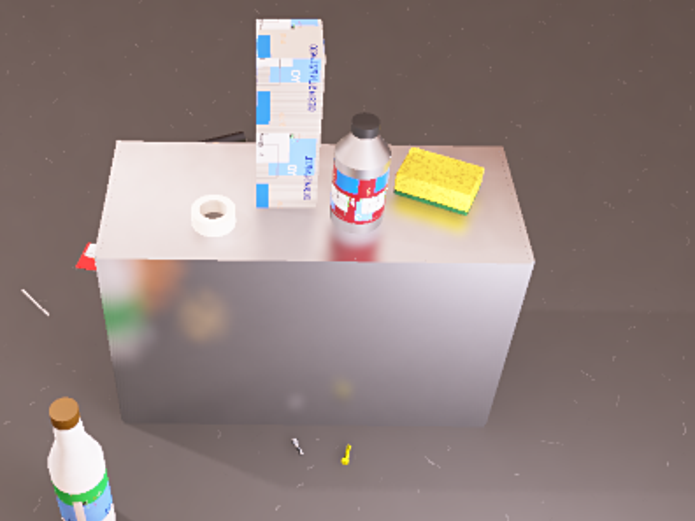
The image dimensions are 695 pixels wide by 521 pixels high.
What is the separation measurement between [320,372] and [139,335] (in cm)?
22.8

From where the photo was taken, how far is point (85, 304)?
1362mm

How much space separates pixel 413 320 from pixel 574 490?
1.051 feet

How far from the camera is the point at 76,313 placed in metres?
1.349

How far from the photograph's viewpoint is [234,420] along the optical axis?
1231 millimetres

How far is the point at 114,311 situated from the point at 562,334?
66.5 centimetres

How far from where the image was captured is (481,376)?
1.187 metres

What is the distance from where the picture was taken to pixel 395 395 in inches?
47.56

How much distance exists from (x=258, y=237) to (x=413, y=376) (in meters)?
0.283

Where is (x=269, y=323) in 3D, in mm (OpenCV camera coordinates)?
(-93, 74, 1095)

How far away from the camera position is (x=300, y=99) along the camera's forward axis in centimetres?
97.1

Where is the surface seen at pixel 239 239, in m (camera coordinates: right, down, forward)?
(-0.121, -0.023, 1.039)

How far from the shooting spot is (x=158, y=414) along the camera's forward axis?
121.5 centimetres

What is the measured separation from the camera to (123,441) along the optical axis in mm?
1206
